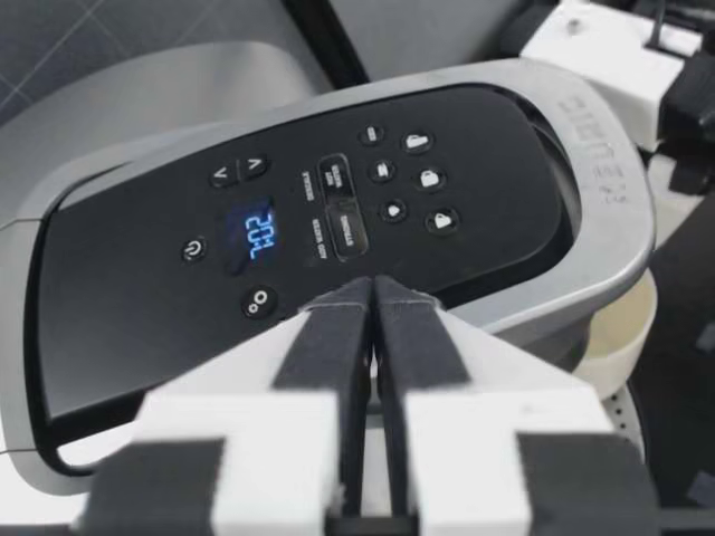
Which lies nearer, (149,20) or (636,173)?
(636,173)

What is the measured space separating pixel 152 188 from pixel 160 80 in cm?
6.4

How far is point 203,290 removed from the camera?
21.8cm

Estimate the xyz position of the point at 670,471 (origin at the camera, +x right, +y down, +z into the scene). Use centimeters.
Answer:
(17.5, 12.6, 42.9)

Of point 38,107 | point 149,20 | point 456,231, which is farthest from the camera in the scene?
point 149,20

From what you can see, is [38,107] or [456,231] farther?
[38,107]

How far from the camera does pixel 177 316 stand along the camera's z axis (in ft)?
0.712

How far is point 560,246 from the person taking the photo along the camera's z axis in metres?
0.206

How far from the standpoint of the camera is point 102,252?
0.779 feet

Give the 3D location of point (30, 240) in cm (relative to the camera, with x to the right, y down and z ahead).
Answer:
(-12.4, -0.8, 25.3)

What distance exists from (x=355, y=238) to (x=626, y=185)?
8.3 cm

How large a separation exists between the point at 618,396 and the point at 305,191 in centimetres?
28.0

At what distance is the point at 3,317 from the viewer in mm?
238

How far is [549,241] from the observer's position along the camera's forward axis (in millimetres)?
205

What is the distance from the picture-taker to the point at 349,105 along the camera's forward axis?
0.243 meters

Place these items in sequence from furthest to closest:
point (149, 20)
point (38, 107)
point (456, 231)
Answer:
1. point (149, 20)
2. point (38, 107)
3. point (456, 231)

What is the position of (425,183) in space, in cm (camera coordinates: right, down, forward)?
(1.4, -2.5, 21.8)

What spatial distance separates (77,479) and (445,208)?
5.34 inches

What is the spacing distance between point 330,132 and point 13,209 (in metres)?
0.123

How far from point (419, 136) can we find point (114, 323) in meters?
0.113

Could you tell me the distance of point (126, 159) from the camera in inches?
10.35

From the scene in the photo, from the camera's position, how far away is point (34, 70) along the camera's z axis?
1.076 feet

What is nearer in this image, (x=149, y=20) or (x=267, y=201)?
(x=267, y=201)
